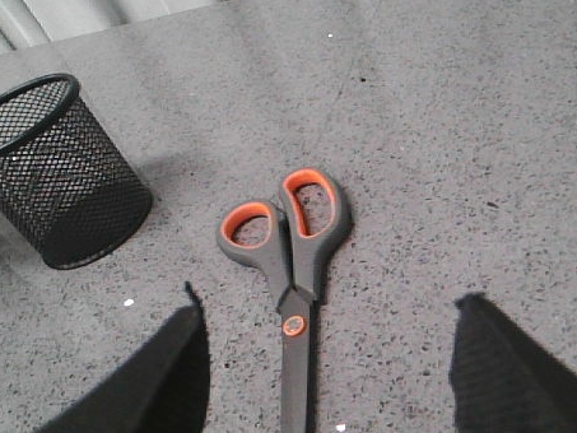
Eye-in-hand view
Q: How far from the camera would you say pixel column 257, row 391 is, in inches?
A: ~11.4 in.
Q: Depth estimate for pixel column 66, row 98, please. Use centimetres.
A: ~39.3 cm.
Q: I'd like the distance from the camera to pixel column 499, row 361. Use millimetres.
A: ~88 mm.
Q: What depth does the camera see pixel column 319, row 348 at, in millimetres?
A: ~293 mm.
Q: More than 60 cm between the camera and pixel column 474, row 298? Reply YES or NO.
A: NO.
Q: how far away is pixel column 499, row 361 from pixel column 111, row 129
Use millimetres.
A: ~527 mm.
